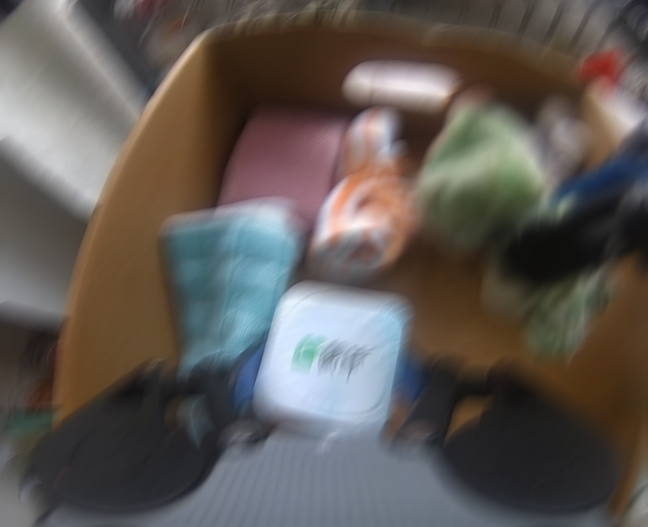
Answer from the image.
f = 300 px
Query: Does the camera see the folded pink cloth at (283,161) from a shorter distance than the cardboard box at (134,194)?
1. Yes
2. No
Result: 2
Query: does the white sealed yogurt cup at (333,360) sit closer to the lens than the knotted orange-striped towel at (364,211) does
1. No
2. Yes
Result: 2
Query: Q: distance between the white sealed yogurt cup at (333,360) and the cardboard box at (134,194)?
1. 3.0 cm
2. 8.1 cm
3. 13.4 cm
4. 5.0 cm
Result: 3
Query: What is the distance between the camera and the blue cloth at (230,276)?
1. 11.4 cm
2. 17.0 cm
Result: 2
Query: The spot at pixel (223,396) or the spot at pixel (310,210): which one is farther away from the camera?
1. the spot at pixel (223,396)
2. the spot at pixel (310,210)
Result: 2
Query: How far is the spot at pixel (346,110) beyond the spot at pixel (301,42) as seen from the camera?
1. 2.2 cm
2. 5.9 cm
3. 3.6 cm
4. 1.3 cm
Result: 2
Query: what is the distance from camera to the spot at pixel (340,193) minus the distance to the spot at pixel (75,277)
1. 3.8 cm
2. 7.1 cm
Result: 2
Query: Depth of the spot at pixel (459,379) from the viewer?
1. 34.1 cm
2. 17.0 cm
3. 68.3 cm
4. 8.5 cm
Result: 4
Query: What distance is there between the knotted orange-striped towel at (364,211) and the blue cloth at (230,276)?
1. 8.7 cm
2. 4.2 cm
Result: 1
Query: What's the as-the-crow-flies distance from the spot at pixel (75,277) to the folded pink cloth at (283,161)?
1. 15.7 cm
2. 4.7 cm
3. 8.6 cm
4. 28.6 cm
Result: 1
